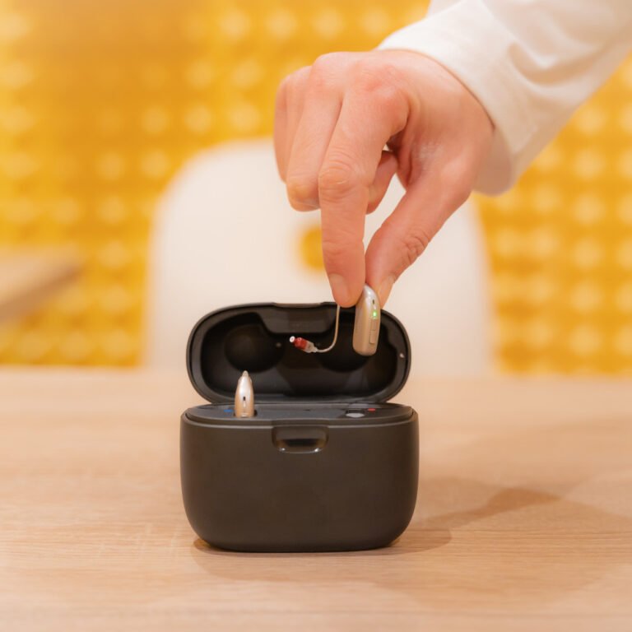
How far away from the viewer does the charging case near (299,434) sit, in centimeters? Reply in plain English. Looking through the camera, the charging case near (299,434) is about 50.3 centimeters away.
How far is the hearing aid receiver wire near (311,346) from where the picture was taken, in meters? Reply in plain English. From the lens, the hearing aid receiver wire near (311,346) is about 0.545 meters away.
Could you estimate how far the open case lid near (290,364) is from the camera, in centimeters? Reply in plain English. The open case lid near (290,364) sits 56.4 centimeters from the camera.
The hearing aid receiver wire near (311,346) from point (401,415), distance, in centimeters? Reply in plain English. As the crow flies, the hearing aid receiver wire near (311,346) to point (401,415) is 5.4 centimeters.
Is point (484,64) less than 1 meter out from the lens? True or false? True.
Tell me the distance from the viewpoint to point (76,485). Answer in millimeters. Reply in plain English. The estimated depth of point (76,485) from the camera is 607 millimeters.
